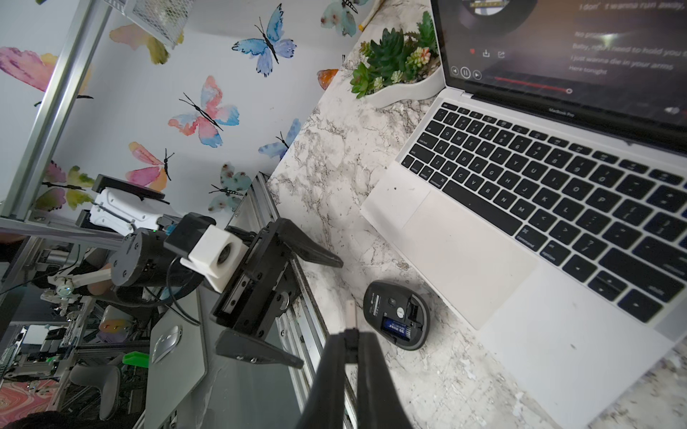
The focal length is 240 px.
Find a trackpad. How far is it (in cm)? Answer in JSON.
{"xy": [473, 262], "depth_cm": 25.7}
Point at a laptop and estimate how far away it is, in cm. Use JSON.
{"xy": [528, 198], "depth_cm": 24.1}
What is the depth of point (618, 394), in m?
0.170
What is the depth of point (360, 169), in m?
0.425
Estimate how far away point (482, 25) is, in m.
0.252
